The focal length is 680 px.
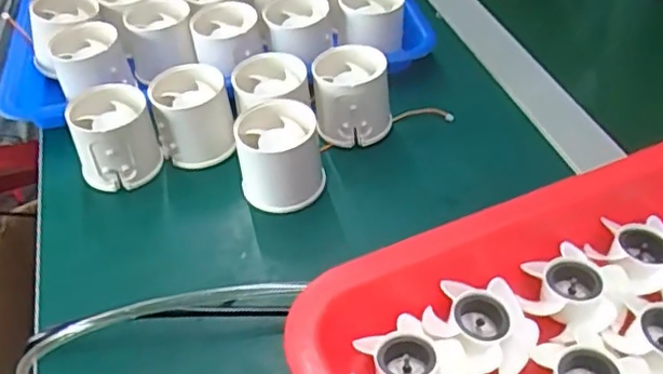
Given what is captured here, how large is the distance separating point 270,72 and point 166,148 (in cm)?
9.2

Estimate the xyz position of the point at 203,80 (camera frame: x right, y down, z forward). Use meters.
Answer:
(-0.091, -0.075, 0.482)

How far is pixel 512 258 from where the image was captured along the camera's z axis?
0.296 metres

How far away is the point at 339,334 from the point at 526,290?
86mm

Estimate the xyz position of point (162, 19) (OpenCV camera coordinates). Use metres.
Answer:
(-0.134, -0.133, 0.540)

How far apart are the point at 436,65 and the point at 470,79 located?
2.9 cm

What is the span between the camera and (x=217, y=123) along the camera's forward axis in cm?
47.4

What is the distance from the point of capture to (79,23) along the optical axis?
1.708ft

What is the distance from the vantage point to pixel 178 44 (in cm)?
52.5

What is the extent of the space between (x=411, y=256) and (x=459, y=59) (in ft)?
0.900

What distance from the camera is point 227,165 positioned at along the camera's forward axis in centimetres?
47.7

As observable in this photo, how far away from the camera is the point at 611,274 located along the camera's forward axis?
11.36 inches

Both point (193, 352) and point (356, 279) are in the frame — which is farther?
point (193, 352)

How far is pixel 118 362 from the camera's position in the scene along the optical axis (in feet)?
1.205

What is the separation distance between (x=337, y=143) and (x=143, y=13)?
0.200m

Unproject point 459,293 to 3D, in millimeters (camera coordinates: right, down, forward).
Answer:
(53, 44, 282)

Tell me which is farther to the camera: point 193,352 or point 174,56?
point 174,56

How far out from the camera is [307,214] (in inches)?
17.54

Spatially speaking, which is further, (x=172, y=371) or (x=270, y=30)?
(x=270, y=30)

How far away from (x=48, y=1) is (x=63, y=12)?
0.044 feet

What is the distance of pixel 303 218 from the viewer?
1.462 feet

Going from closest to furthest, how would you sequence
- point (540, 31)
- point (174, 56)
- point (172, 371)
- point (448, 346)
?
point (448, 346) → point (172, 371) → point (174, 56) → point (540, 31)

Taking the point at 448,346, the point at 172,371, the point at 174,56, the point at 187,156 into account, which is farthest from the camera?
the point at 174,56
